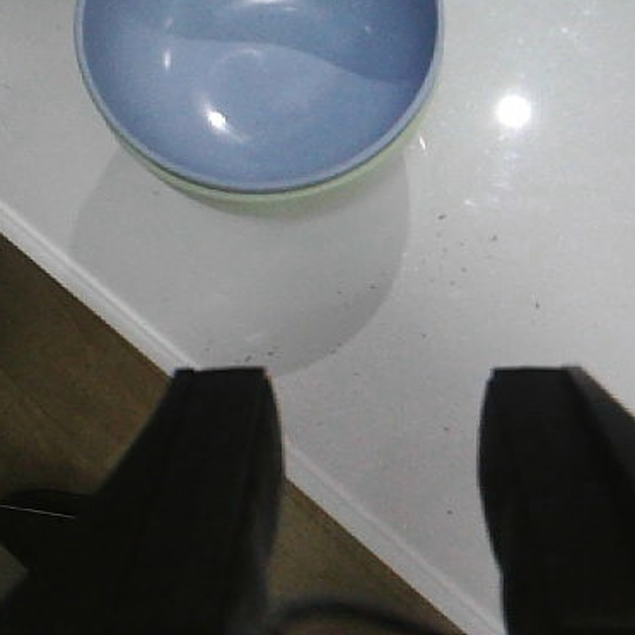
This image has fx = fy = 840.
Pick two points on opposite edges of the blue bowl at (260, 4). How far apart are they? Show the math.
Physical span ≈ 13.2 cm
Edge pixels: (75, 29), (439, 29)
Span in pixels = 439 − 75 = 364 px
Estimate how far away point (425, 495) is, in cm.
30.5
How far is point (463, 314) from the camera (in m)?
0.334
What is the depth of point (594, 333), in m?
0.330
